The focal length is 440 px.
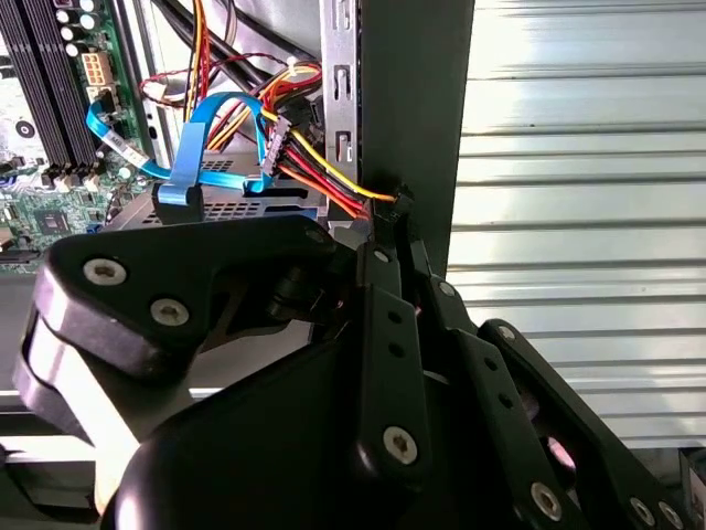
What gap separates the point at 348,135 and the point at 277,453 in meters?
0.122

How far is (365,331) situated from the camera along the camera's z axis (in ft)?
0.283

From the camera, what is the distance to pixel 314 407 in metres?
0.074

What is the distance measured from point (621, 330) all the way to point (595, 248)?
10.4 centimetres

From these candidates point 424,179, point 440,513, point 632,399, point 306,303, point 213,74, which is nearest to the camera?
point 440,513

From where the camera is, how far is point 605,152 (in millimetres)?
334

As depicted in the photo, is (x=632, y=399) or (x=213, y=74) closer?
(x=213, y=74)

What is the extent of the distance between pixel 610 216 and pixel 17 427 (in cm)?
43.4

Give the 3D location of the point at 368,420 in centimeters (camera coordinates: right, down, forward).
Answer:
(0.3, 2.4, 6.6)

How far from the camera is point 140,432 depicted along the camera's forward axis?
0.063 m

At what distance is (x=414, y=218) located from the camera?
0.566 feet

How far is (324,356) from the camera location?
8.7cm

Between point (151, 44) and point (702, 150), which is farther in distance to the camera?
point (702, 150)

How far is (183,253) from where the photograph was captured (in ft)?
0.277

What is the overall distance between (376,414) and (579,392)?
0.476m

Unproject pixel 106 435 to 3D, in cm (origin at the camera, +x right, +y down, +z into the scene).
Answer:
(-3.7, 2.6, 6.5)

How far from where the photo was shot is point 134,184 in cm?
32.4
